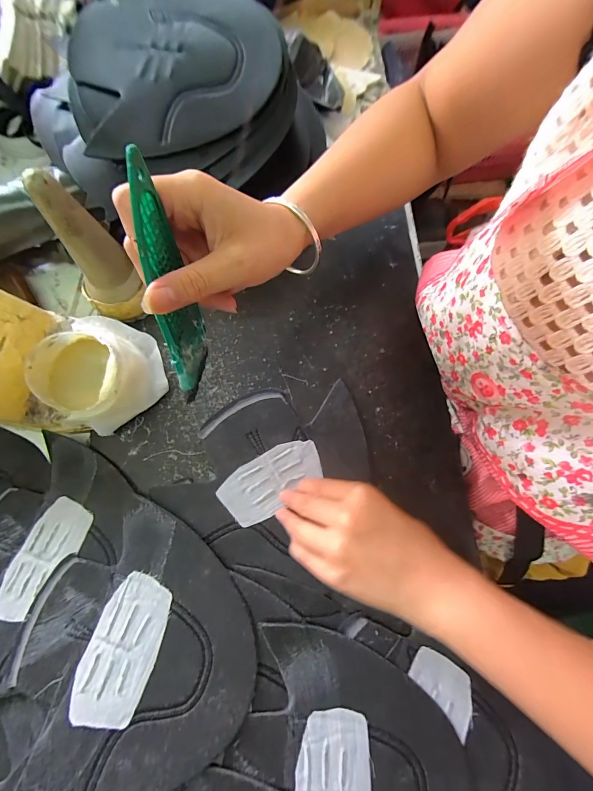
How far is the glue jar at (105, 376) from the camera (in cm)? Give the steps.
Endpoints: (25, 376), (166, 376)
True span ≈ 12.7 cm
Apparent span = 166 - 25 = 141 px
Focal length ≈ 330 px
Distance from the camera = focal length * true span / apparent span = 330 * 12.7 / 141 = 29.7 cm
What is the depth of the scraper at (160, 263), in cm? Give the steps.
Endpoints: (126, 148), (202, 373)
True span ≈ 14.2 cm
Apparent span = sqrt((202 - 126)^2 + (373 - 148)^2) = 237 px
Distance from the camera = focal length * true span / apparent span = 330 * 14.2 / 237 = 19.8 cm
